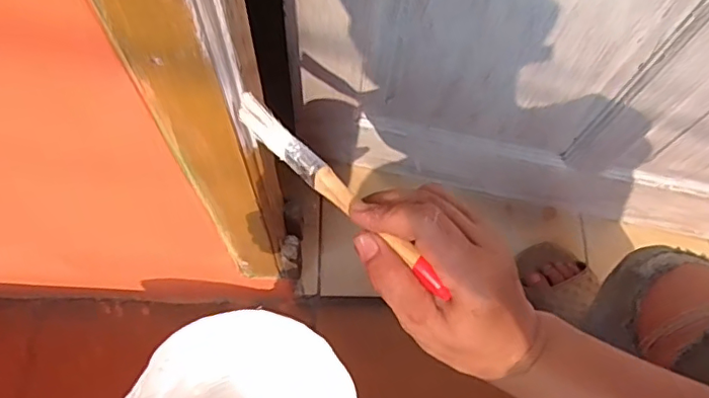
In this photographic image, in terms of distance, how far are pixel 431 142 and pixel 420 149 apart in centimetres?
2.6

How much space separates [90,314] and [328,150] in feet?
1.40

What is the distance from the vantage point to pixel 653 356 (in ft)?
1.31

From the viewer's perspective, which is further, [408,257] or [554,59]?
[554,59]

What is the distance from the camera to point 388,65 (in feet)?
2.14

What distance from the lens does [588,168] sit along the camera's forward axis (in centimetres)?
77.4

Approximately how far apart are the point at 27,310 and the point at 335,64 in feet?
1.94

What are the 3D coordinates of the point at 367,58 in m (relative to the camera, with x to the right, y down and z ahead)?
(0.014, -0.159, 0.647)

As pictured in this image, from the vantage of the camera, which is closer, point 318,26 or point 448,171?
point 318,26

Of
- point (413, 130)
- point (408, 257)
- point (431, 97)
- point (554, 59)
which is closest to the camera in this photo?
point (408, 257)

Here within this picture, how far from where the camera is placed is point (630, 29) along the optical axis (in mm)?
528

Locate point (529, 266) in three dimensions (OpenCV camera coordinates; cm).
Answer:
(25.1, 9.7, 83.1)

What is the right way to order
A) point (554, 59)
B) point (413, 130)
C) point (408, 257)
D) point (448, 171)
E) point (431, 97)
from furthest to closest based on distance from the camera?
1. point (448, 171)
2. point (413, 130)
3. point (431, 97)
4. point (554, 59)
5. point (408, 257)

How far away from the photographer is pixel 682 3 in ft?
1.62

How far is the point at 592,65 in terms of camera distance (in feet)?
1.89

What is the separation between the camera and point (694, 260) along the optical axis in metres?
0.42

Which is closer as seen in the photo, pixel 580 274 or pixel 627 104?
pixel 627 104

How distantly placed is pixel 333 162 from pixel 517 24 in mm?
399

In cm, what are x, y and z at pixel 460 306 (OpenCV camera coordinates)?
(5.4, 5.5, 29.6)

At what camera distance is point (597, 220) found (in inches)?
34.97

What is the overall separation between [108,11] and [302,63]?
418mm

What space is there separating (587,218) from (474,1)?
48.6 cm

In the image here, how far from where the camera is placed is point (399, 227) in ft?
0.96
